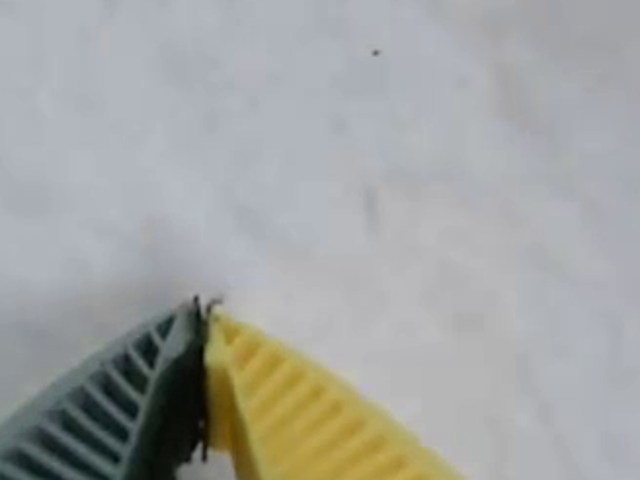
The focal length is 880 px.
1. What's the z-distance of the surface at (x=246, y=51) from the camera? Reply in plain English.
Maybe 13.3 centimetres.
2. What's the z-distance of the surface at (x=582, y=43) from the camera? Reply in plain English.
Maybe 13.1 centimetres.
3. What's the z-distance of the surface at (x=416, y=160) from the camera? Reply in plain English.
Maybe 13.2 centimetres.
4. What's the z-distance of the surface at (x=566, y=365) from the camera? Reply in plain English.
Maybe 13.0 centimetres.
5. What's the z-distance of the surface at (x=143, y=0) from the camera? Reply in plain English.
Maybe 13.4 centimetres.
6. What's the z-distance of the surface at (x=490, y=360) from the camera? Reply in plain English.
Maybe 13.0 centimetres.
